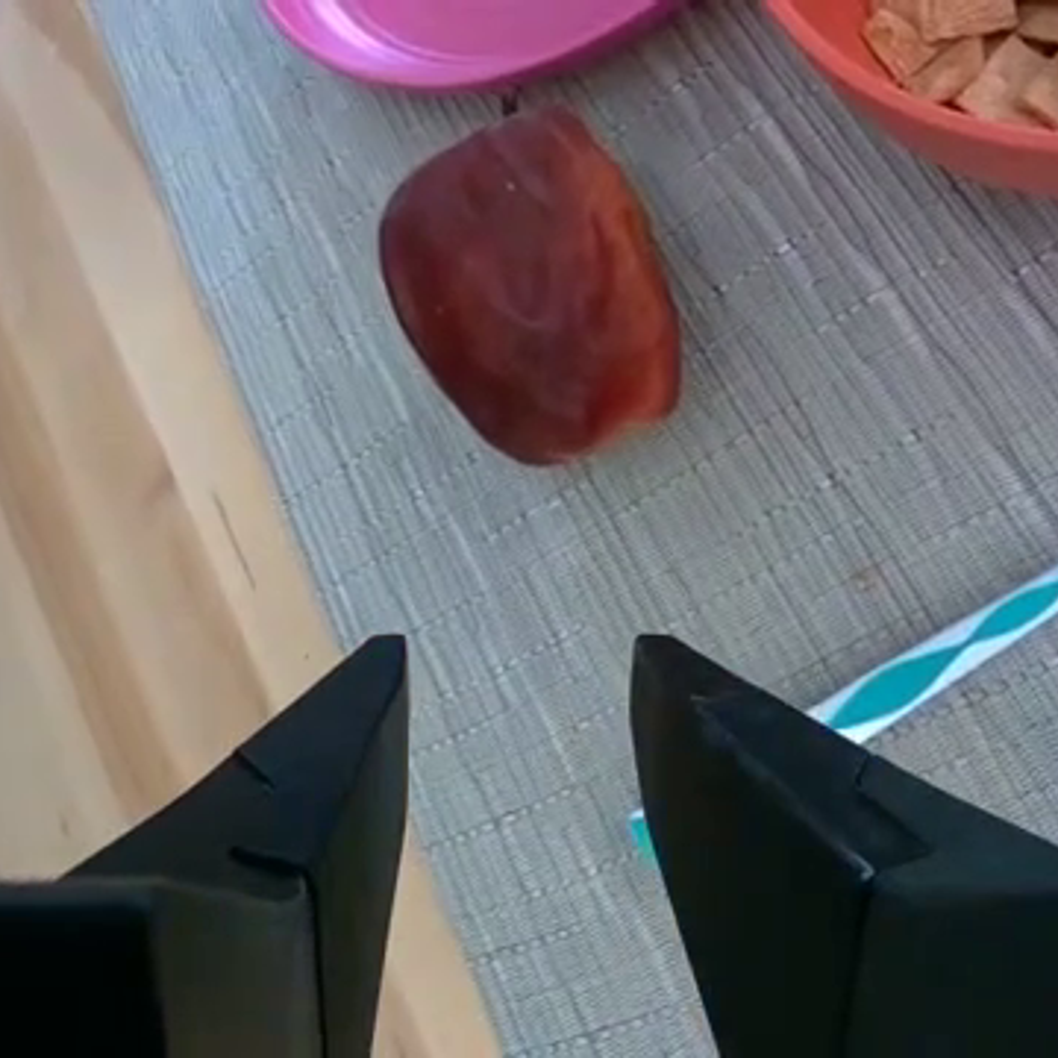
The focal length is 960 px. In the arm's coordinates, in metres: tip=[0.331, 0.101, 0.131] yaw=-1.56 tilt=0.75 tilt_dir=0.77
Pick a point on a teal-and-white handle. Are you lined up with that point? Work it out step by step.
Teal-and-white handle: at (889, 692)
Spot straight below the gripper: (804, 682)
Error right in the picture ~ 0.019 m
Error up in the picture ~ -0.002 m
Picture right, in the arm's axes = (cos(yaw), sin(yaw)) = (cos(-1.56), sin(-1.56)) = (0.011, -1.000)
Picture up, in the arm's axes = (-sin(yaw), cos(yaw)) = (1.000, 0.011)
Move = error right * picture right + error up * picture up = 0.019 * (0.011, -1.000) + (-0.002) * (1.000, 0.011) = (-0.002, -0.019) m
Target = tip + move = (0.331, 0.101) + (-0.002, -0.019) = (0.329, 0.082) m
Distance to move = sqrt((-0.002)**2 + (-0.019)**2) = 0.019 m
Lined up (within 0.02 m)? 0.019 < 0.02, so yes
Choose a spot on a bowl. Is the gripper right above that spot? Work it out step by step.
Bowl: at (1027, 160)
Spot straight below the gripper: (804, 682)
Error right in the picture ~ 0.053 m
Error up in the picture ~ 0.082 m
Picture right, in the arm's axes = (cos(yaw), sin(yaw)) = (cos(-1.56), sin(-1.56)) = (0.011, -1.000)
Picture up, in the arm's axes = (-sin(yaw), cos(yaw)) = (1.000, 0.011)
Move = error right * picture right + error up * picture up = 0.053 * (0.011, -1.000) + 0.082 * (1.000, 0.011) = (0.083, -0.052) m
Target = tip + move = (0.331, 0.101) + (0.083, -0.052) = (0.414, 0.049) m
Distance to move = sqrt(0.083**2 + (-0.052)**2) = 0.098 m
Lined up (within 0.02 m)? 0.098 >= 0.02, so no
